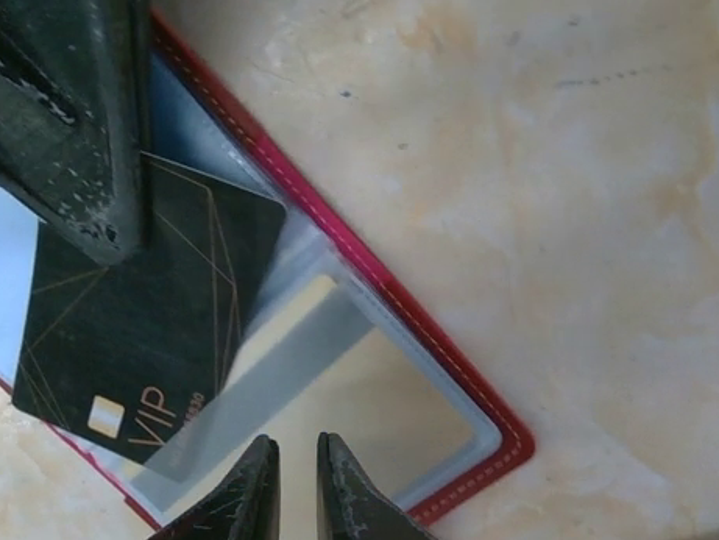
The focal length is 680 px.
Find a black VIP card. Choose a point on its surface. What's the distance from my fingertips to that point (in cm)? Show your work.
Where the fingertips would meet: at (297, 447), depth ≈ 14.9 cm
Black VIP card: at (138, 322), depth ≈ 16.6 cm
Ahead = object depth - fingertip depth = 16.6 - 14.9 = 1.7 cm
Right of the fingertips ≈ -4.0 cm
Down from the fingertips ≈ -2.8 cm
Total distance = sqrt(ahead^2 + right^2 + down^2) = sqrt(1.7^2 + (-4.0)^2 + (-2.8)^2) = 5.2 cm
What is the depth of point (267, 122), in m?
0.153
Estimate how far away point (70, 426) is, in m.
0.186
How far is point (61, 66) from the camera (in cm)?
12.0
